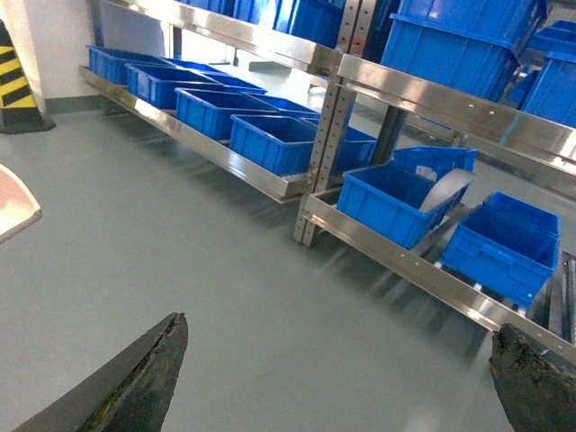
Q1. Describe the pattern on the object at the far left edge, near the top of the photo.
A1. Yellow and black stripes

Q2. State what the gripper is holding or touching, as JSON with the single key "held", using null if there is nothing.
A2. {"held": null}

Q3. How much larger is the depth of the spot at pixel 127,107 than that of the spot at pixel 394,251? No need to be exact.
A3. About 3 feet

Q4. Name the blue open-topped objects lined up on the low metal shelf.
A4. Plastic bins

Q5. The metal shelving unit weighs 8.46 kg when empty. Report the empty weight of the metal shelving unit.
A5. 8.46 kg

